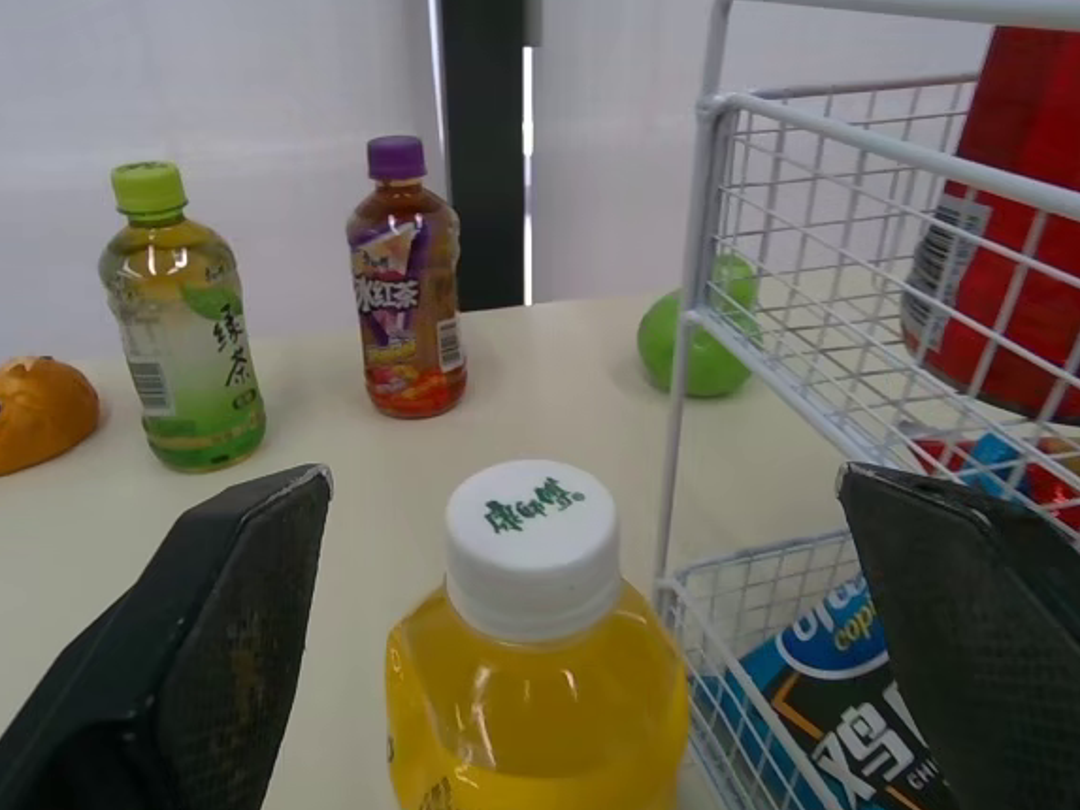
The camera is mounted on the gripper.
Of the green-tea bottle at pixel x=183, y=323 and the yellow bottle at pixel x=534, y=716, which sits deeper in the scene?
the green-tea bottle
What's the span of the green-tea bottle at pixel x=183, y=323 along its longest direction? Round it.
0.16m
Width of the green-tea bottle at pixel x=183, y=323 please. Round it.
0.06m
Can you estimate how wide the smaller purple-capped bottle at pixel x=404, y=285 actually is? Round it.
0.06m
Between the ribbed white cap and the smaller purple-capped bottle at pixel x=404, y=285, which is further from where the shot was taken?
the smaller purple-capped bottle
